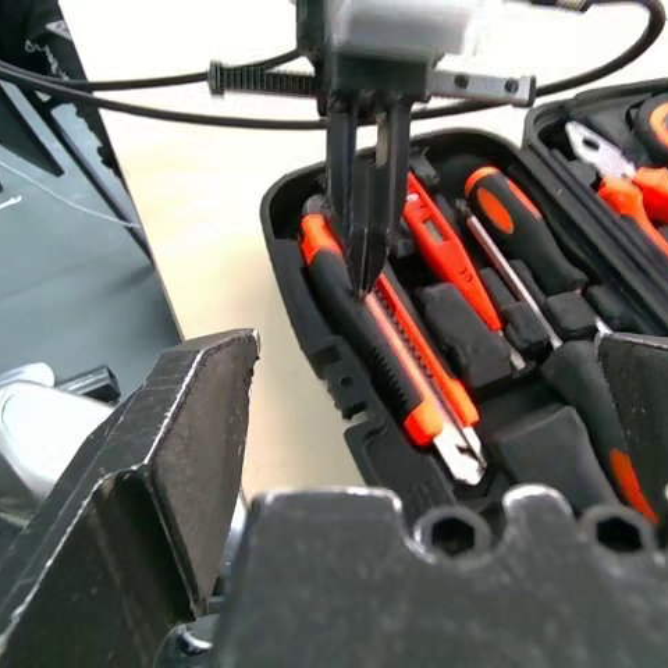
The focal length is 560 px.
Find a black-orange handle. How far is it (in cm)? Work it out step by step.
Position in the image: (510, 238)
Opposite edges: (505, 248), (544, 220)
Size in the image = sqrt((544 - 505)^2 + (248 - 220)^2) = 48 px
True size: about 2.2 cm
Distance from the camera = focal length * true size / size in the image = 560 * 2.2 / 48 = 25.7 cm
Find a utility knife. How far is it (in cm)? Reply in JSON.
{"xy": [390, 348], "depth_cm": 21.9}
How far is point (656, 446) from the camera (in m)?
0.08
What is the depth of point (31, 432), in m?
0.34
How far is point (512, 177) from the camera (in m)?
0.29
